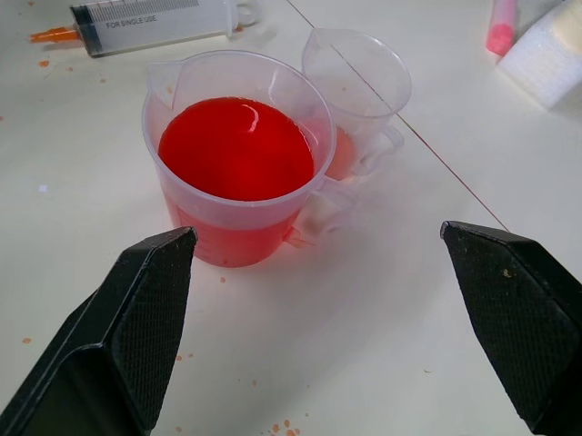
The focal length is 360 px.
[request] Please tell me the depth of pixel (470, 64) as seen from the camera. Measure in centimetres. A rough figure will do. Reply in plain English.
[reply] 40 cm, roughly.
[request] Please tell me the depth of pixel (514, 257) as seen from the camera. Measure in centimetres. A rough figure will do. Reply in plain English.
[reply] 7 cm, roughly.
[request] Please tell me the depth of pixel (230, 350) as seen from the camera. Measure in centimetres. A rough figure will do. Reply in plain English.
[reply] 22 cm, roughly.
